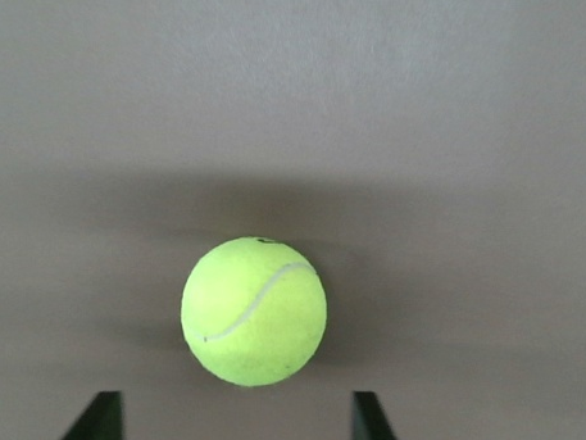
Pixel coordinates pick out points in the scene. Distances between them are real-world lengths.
Could you work out the distance between point (x=526, y=10) and point (x=121, y=250)?
22.7 centimetres.
What's the depth of point (x=255, y=362) in this frame?
21.6 centimetres.
the depth at point (x=366, y=143)?
24.5 centimetres.
Not the pixel distance, the real one: how far is point (x=366, y=143) from point (x=353, y=270)?
6.5 centimetres.
